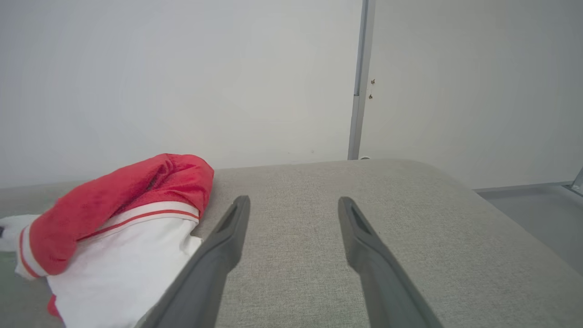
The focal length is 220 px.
Q1. How far does the camera sit from point (387,73) in centimetres? Roughly is fine.
A1. Along the camera's viewing axis, point (387,73) is 58 cm out.

Q2. Which has more distance from the camera: point (167,99) or point (524,184)?
A2. Comparing how far point (524,184) and point (167,99) are from the camera, the farther is point (524,184).

Q3. What distance separates point (221,21) from the camera in centimetres? Roughly is fine.
A3. Measured from the camera, point (221,21) is 46 cm away.

Q4. Camera distance of point (71,112) in centimetres? Roughly is fine.
A4. Point (71,112) sits 49 cm from the camera.

Q5. farther from camera: point (485,301) than point (175,32)? Return a boolean.
A5. false

